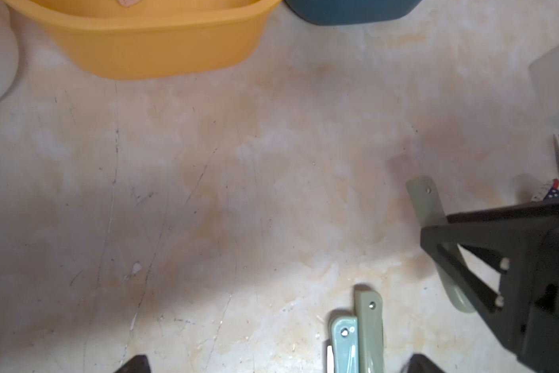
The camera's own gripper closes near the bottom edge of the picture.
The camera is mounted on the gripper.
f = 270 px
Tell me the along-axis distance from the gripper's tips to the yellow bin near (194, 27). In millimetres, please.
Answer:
108 millimetres
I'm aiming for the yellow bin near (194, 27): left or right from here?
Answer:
left
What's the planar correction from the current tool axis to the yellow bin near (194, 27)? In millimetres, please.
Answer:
left by 43 millimetres, up by 109 millimetres
